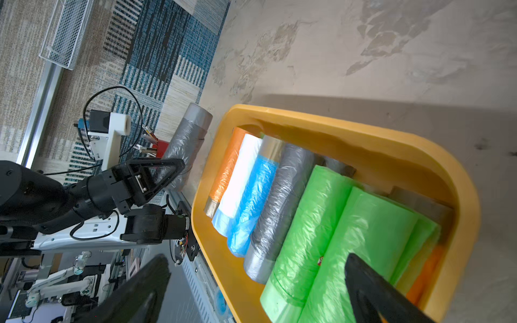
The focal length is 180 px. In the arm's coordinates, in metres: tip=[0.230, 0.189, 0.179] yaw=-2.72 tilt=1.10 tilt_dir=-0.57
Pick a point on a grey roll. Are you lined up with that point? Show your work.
Grey roll: pixel (187, 139)
Going straight down, the gripper lands at: (330, 255)
Offset right in the picture ≈ -0.207 m
Offset up in the picture ≈ 0.157 m
Picture right, in the arm's axes = (cos(yaw), sin(yaw)) = (cos(-2.72), sin(-2.72)) = (-0.912, -0.409)
Picture up, in the arm's axes = (-sin(yaw), cos(yaw)) = (0.409, -0.912)
Move = offset right × picture right + offset up × picture up = -0.207 × (-0.912, -0.409) + 0.157 × (0.409, -0.912) = (0.253, -0.059) m
Target = tip + move = (0.230, 0.189) + (0.253, -0.059) = (0.483, 0.130) m
Distance to move = √(0.253² + (-0.059)²) = 0.260 m
Lined up (within 0.02 m)? 0.260 ≥ 0.02, so no
